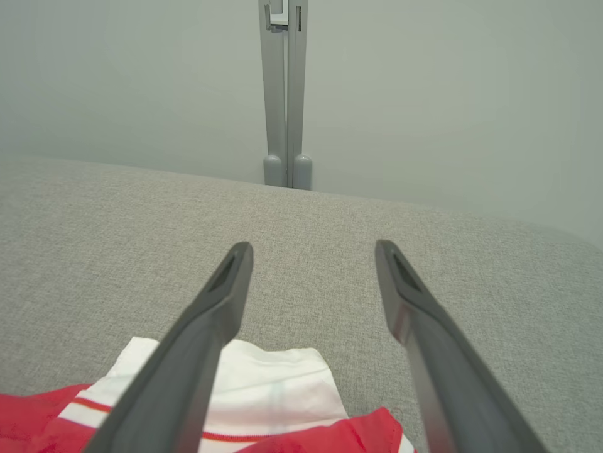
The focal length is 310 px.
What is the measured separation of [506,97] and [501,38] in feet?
0.279

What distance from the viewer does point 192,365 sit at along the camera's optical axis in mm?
66

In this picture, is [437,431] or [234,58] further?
[234,58]

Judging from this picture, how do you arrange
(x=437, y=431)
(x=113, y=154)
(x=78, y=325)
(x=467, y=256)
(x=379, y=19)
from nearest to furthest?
(x=437, y=431) → (x=78, y=325) → (x=467, y=256) → (x=379, y=19) → (x=113, y=154)

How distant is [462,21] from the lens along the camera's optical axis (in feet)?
1.330

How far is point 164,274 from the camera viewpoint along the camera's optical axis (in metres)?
0.236

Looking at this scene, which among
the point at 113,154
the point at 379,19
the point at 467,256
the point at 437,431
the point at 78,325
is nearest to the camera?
the point at 437,431

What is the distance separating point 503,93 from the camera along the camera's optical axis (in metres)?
0.450

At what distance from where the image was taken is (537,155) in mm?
505

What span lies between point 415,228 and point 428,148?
30.2 cm

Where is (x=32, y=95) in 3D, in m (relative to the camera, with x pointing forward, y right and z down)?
(0.579, -0.518, -0.252)

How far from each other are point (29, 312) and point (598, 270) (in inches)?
18.79

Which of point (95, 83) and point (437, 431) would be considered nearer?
point (437, 431)

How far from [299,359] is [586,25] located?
51.7 centimetres

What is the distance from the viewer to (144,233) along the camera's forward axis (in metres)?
0.269

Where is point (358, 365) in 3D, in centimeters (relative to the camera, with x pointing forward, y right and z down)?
(19.9, 3.7, 8.9)

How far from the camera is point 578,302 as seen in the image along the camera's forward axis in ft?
0.837

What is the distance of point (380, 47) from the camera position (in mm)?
450

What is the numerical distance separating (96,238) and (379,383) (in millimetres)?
250

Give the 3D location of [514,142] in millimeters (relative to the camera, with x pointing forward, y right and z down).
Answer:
(497, 349, -137)

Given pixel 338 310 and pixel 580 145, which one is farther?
pixel 580 145

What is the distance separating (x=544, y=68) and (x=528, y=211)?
0.911ft

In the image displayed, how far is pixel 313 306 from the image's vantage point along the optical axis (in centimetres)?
22.5
